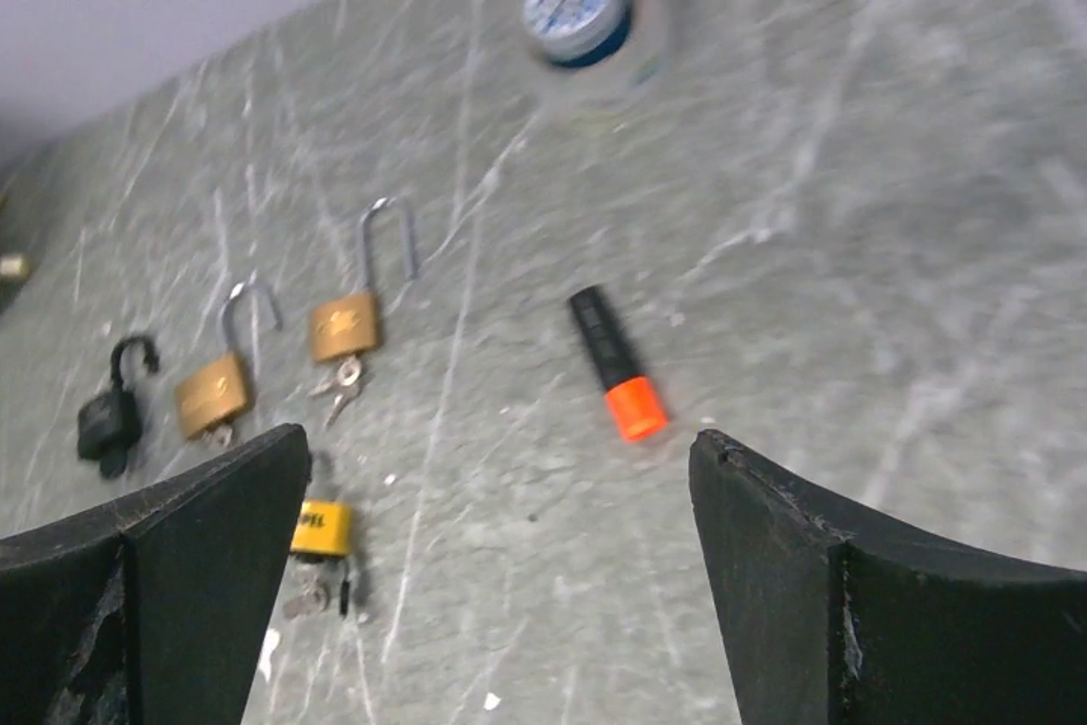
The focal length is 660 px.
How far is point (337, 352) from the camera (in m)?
0.49
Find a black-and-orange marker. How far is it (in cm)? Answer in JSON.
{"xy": [637, 414], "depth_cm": 39.6}
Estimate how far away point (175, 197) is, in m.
0.64
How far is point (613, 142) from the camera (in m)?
0.47
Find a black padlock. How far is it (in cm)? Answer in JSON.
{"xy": [109, 422], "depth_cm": 55.0}
